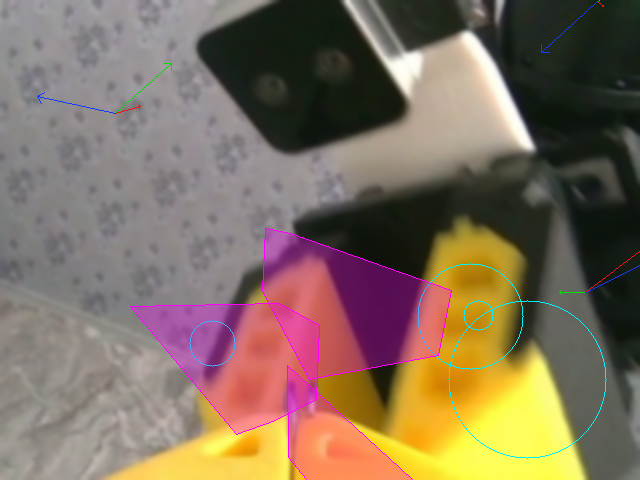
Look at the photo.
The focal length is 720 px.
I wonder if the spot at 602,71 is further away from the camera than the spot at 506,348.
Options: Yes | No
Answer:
Yes
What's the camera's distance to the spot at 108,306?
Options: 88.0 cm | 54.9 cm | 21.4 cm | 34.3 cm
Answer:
88.0 cm
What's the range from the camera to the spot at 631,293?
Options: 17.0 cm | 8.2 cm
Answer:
17.0 cm
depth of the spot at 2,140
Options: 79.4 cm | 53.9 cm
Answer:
79.4 cm
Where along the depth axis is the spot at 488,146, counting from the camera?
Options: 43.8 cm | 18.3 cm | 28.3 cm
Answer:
18.3 cm
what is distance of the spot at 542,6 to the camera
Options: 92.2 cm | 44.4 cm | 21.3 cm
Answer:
21.3 cm
